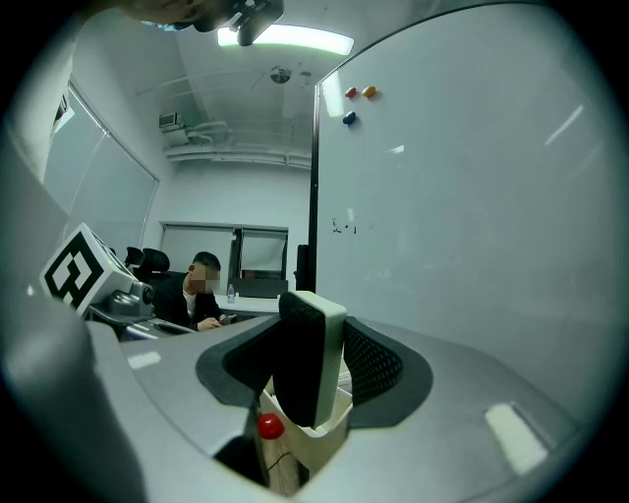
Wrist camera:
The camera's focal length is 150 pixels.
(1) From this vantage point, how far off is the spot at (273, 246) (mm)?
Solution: Looks like 2291 millimetres.
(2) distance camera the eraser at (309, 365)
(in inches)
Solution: 3.2 inches from the camera.
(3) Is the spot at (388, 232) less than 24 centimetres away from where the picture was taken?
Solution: Yes
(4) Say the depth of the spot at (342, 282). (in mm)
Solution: That's 200 millimetres.
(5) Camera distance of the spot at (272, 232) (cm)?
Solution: Approximately 225.3 centimetres.
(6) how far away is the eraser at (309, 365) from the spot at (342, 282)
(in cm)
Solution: They're about 12.8 centimetres apart.
